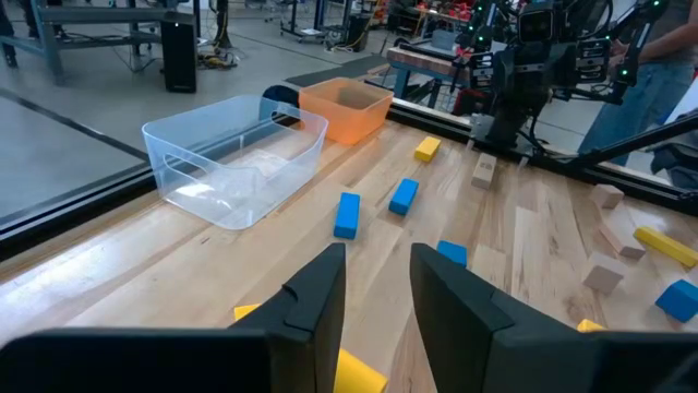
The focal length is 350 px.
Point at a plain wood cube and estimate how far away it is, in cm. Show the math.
Pixel: (604, 274)
Edges: (597, 290), (610, 257)
Apparent size = √((610 − 597)² + (290 − 257)²) = 35 px
Physical size ≈ 4.0 cm
Distance from the camera = focal length × physical size ÷ apparent size = 350 × 4.0 ÷ 35 = 40.0 cm
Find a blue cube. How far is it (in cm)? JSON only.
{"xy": [677, 300], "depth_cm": 38.0}
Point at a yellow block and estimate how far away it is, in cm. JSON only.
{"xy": [648, 235], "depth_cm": 51.1}
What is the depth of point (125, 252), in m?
0.324
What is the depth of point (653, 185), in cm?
67.6
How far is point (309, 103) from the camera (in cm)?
61.2
